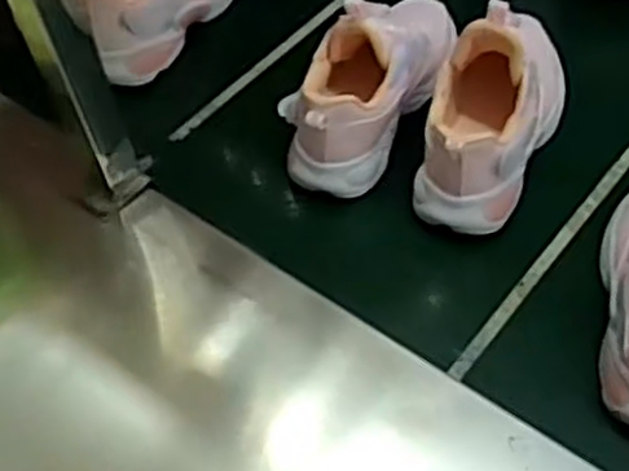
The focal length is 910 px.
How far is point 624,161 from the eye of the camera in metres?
0.712

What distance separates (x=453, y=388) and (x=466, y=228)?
0.482 feet

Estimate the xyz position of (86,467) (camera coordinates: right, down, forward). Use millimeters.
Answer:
(-155, 159, 625)

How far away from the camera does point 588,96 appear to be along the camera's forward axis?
94.4cm

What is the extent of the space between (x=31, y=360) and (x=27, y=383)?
0.016m

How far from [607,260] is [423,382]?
16.8 centimetres

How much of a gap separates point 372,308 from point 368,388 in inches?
5.01

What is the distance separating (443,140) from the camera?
628 mm

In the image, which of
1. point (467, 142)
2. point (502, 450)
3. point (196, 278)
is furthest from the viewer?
point (196, 278)

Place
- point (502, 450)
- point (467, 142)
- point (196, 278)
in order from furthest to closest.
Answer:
point (196, 278), point (467, 142), point (502, 450)

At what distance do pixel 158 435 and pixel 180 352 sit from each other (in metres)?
0.071

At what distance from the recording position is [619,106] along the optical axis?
0.909 metres

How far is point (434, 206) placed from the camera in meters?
0.668

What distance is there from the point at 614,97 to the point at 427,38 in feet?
0.916

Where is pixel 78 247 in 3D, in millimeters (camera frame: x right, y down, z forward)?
(-185, 10, 731)

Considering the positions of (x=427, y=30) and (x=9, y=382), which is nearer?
(x=9, y=382)

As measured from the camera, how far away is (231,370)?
0.663m

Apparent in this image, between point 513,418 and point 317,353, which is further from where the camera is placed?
point 317,353

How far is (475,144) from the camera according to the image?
0.626 m

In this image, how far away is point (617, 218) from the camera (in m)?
0.651

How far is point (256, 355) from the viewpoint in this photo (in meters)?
0.656

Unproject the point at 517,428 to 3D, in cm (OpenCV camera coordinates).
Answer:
(12.6, 12.0, 55.1)
